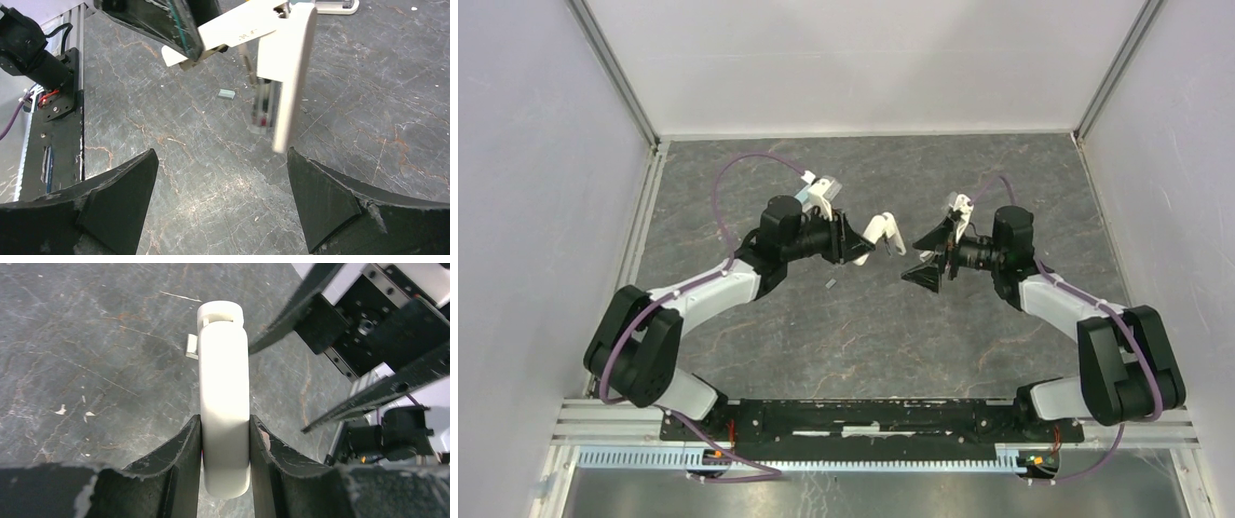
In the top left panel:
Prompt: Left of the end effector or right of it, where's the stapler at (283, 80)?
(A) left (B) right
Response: (B)

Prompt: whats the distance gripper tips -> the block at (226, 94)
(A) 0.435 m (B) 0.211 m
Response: (B)

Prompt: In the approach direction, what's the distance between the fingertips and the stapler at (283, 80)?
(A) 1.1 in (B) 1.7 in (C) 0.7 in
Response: (A)

